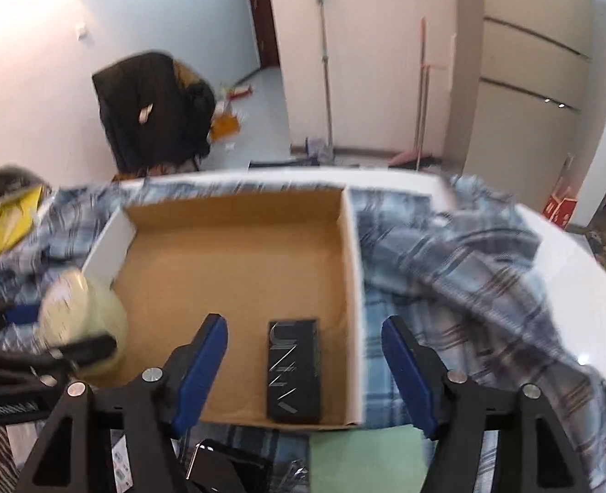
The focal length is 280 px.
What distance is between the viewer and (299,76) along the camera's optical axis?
4.452ft

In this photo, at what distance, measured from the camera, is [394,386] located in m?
0.17

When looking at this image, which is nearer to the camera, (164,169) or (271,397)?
(271,397)

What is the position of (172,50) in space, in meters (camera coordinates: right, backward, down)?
(-1.201, -1.918, -1.804)

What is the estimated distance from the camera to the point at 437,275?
0.19 meters

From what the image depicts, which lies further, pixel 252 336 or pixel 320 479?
pixel 252 336

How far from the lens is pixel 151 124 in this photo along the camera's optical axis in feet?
3.81

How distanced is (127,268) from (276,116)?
7.568 feet

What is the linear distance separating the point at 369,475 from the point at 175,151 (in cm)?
151.8

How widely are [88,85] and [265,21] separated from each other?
295.3cm

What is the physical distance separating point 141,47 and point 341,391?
258.6cm

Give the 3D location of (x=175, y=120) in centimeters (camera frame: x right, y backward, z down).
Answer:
(-62.6, -118.8, -61.8)

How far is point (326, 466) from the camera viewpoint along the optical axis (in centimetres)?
12.9

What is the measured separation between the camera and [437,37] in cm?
98.6

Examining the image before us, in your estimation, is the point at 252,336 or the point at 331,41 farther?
the point at 331,41

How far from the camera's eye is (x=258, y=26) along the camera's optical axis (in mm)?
3147

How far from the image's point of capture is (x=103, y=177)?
1.58 m

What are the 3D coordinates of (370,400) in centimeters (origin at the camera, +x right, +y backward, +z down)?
(4.4, -16.1, 10.1)

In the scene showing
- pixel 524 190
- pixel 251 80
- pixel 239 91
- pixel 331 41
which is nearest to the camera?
pixel 524 190

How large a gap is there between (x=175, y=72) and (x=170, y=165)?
51.5 cm

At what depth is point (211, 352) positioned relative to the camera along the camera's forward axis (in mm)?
94

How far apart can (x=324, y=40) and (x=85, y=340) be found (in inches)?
60.32

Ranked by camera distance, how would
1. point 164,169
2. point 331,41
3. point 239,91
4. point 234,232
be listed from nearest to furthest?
point 234,232 → point 331,41 → point 164,169 → point 239,91
